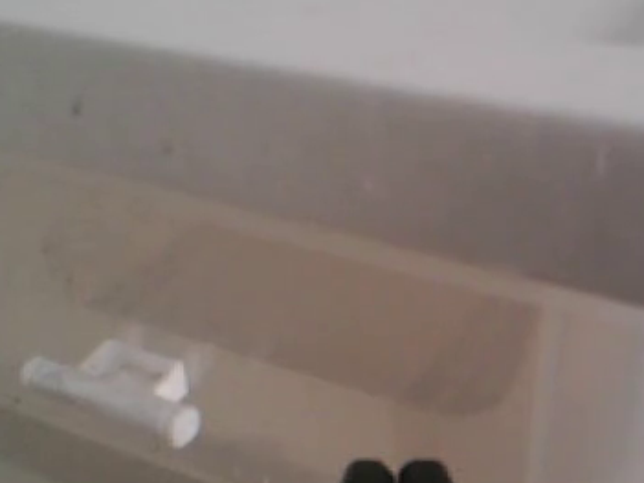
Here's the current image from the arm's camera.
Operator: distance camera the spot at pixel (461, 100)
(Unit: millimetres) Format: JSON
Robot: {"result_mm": 78}
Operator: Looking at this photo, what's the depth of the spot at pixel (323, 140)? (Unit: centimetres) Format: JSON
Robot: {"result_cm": 8.7}
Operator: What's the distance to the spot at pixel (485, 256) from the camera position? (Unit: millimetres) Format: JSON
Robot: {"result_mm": 82}
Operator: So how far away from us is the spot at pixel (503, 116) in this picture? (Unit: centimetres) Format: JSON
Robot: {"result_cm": 7.6}
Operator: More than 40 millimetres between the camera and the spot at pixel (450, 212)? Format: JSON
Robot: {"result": true}
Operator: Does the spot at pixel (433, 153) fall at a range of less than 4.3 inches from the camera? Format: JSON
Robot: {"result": true}
